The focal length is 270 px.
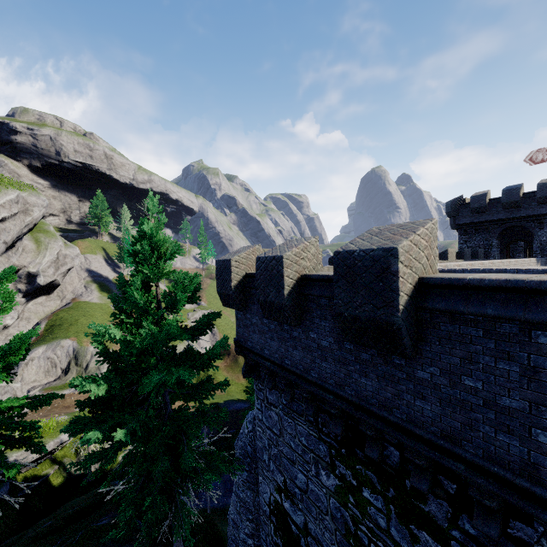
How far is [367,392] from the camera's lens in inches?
212

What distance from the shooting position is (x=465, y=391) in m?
3.95

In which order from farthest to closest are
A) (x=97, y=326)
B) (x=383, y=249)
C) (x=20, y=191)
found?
(x=20, y=191), (x=97, y=326), (x=383, y=249)

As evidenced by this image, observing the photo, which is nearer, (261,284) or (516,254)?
(261,284)

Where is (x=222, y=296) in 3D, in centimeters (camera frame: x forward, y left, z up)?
(999, 186, -83)

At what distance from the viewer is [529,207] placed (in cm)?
2489

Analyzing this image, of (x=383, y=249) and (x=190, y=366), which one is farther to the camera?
(x=190, y=366)

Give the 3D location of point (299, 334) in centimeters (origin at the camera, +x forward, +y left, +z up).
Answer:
(709, -68, -158)

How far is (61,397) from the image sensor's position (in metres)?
10.3

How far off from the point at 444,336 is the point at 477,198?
102ft

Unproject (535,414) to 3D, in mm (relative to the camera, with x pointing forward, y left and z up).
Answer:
(3328, -3188, -1711)

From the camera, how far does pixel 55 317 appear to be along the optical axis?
43125mm

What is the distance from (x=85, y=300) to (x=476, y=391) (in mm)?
57923

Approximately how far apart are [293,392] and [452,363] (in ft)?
16.8

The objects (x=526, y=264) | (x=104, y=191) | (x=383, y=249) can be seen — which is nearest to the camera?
(x=383, y=249)

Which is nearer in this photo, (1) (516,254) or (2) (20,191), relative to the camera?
(1) (516,254)

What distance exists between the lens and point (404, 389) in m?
4.73

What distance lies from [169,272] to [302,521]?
8850mm

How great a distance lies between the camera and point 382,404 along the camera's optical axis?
16.8 ft

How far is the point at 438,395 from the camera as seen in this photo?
14.0 feet

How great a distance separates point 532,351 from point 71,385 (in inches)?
402

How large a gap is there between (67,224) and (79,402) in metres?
77.5

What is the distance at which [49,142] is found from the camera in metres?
61.5
